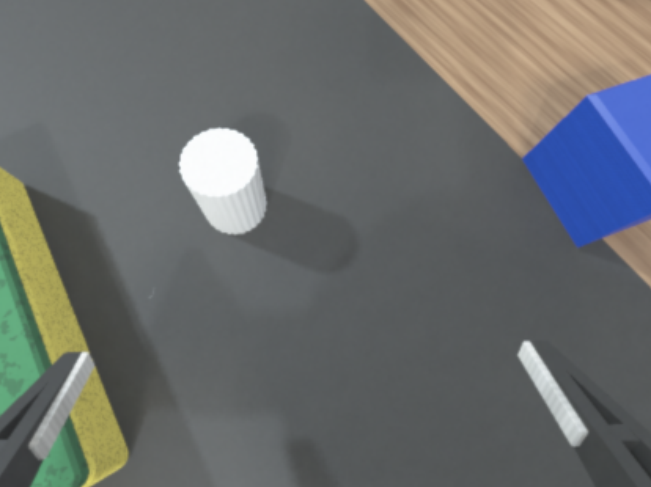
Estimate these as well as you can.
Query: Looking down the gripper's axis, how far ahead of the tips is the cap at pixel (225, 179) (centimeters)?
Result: I'd say 4.8 centimeters.
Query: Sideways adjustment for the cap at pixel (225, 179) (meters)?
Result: Roughly 0.023 meters left.
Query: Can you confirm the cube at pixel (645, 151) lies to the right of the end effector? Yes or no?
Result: yes
